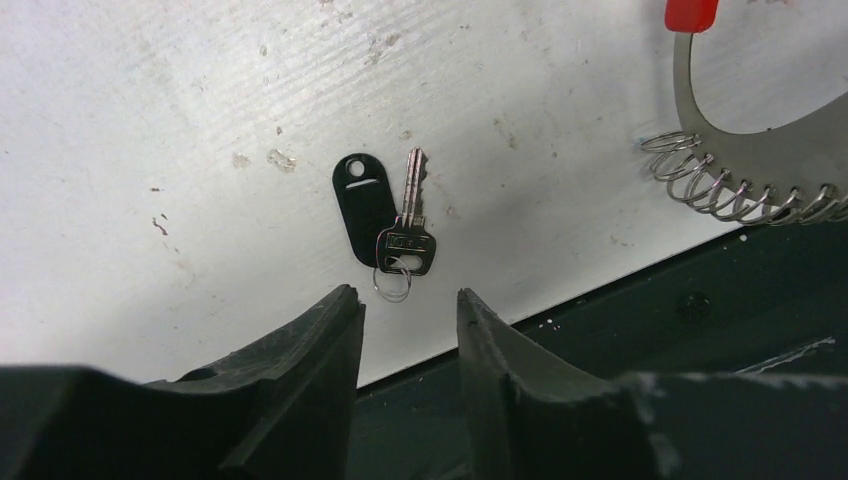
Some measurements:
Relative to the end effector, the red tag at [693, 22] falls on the right.
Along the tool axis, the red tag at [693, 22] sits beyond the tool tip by 6.4 centimeters.
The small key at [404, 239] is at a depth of 18.2 centimeters.
